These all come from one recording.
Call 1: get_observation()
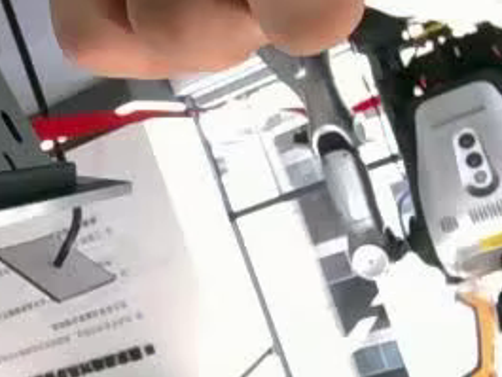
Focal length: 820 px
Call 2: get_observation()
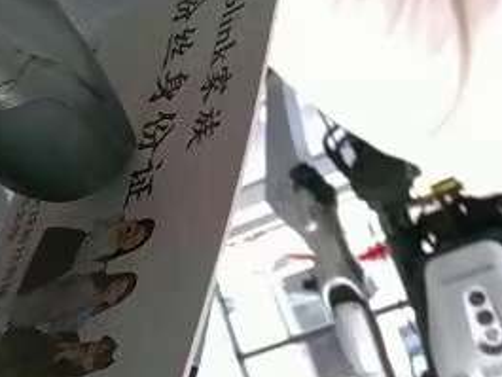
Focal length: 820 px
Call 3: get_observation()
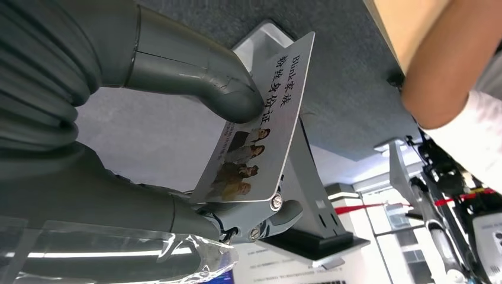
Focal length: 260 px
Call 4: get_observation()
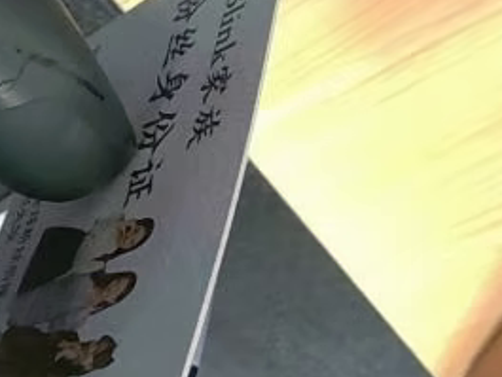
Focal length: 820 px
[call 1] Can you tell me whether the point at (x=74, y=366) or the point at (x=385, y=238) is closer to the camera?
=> The point at (x=385, y=238), I think.
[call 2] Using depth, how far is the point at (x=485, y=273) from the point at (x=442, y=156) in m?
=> The distance is about 1.13 meters.
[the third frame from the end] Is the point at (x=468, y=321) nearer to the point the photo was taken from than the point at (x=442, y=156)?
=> no
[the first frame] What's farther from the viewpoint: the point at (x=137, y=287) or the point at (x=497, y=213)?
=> The point at (x=137, y=287).
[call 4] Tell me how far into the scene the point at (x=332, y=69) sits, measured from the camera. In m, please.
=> It's roughly 0.30 meters from the lens.
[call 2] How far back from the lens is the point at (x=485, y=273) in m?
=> 1.78 meters or so.
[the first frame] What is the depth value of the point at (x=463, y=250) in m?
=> 1.80 meters from the camera.
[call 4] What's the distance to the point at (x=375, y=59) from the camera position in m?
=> About 0.31 meters from the camera.
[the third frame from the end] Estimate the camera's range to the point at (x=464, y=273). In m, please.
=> About 1.82 meters.
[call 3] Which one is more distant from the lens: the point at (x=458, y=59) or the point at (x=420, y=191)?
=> The point at (x=420, y=191) sits farther back.
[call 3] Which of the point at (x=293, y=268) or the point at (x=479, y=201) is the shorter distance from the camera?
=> The nearer one is the point at (x=479, y=201).
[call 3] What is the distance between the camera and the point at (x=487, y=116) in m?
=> That's 0.45 meters.
